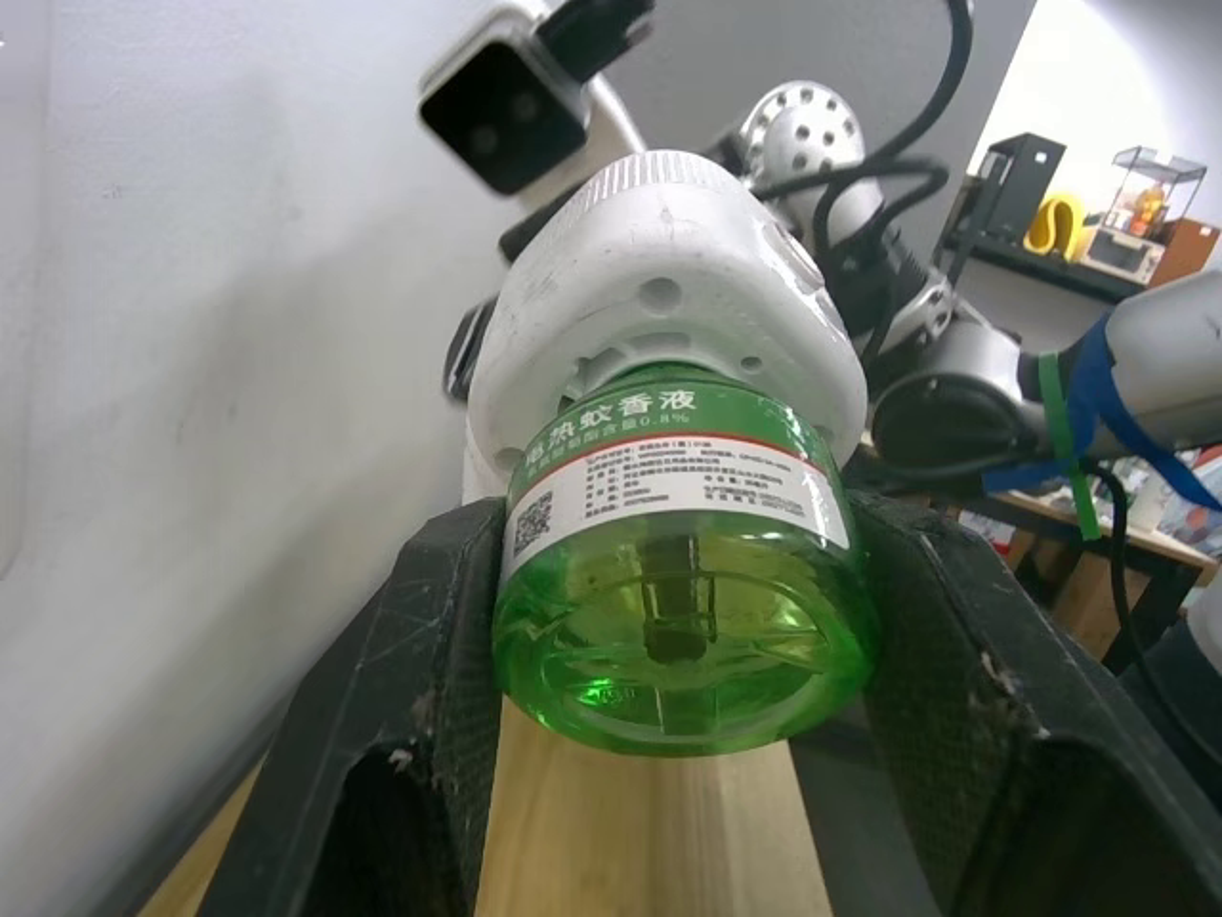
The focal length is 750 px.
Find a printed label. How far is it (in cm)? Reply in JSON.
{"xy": [659, 472], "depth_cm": 7.6}
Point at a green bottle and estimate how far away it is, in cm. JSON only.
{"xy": [711, 562], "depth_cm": 7.2}
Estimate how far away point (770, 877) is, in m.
0.293
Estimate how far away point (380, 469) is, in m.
0.504
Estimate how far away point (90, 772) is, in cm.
29.8
